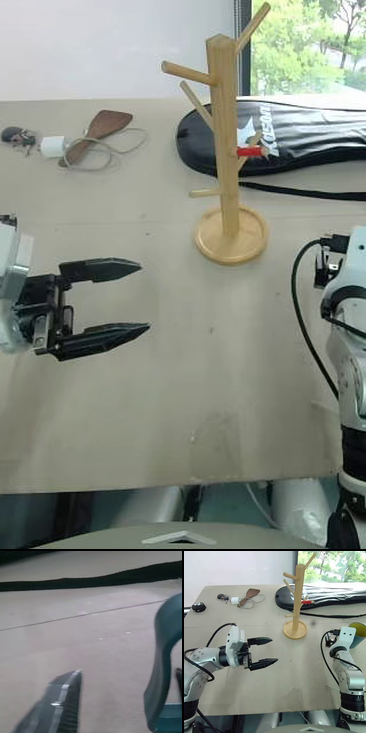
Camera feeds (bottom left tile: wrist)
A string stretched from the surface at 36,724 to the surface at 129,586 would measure 203 millimeters.
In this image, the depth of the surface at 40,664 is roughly 176 millimeters.
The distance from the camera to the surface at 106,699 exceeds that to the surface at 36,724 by 81 millimeters.
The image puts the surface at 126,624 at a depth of 200 millimeters.
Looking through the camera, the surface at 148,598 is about 226 millimeters away.
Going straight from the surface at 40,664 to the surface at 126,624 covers 78 millimeters.
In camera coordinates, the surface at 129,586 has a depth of 244 millimeters.
